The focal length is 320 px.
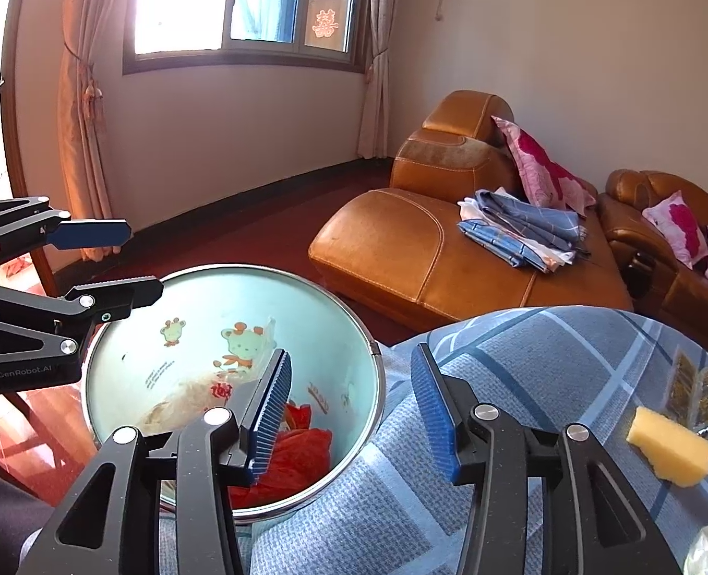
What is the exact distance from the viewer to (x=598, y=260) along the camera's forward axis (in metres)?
0.859

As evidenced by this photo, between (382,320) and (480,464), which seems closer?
(480,464)

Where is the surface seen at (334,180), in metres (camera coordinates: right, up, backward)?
(-0.146, 0.791, -2.302)

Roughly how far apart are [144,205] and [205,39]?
86.3cm

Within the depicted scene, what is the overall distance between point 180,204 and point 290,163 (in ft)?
2.631

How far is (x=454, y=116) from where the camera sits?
1.208 metres

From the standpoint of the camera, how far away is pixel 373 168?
2618 millimetres

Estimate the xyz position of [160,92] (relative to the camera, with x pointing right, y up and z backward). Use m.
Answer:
(-0.837, 0.834, -1.016)

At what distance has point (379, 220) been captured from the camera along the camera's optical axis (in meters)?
0.914

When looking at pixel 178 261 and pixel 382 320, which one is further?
pixel 178 261

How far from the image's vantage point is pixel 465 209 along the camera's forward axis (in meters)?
0.888

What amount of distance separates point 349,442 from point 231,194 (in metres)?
1.704

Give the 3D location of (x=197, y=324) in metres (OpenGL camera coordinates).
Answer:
(-0.152, -0.037, -0.287)

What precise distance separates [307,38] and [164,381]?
221.5cm

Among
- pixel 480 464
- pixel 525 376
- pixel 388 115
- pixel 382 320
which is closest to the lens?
pixel 480 464

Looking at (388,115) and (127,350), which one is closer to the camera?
(127,350)

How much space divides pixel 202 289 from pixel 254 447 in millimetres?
232

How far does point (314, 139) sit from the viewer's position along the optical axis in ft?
6.590

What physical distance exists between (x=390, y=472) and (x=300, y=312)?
17.4 centimetres

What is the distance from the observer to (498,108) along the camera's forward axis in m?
1.283

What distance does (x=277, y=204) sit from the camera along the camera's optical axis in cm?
187.2

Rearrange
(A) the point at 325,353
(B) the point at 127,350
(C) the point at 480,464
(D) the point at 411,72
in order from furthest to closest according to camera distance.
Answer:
1. (D) the point at 411,72
2. (A) the point at 325,353
3. (B) the point at 127,350
4. (C) the point at 480,464

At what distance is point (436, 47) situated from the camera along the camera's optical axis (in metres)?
1.962
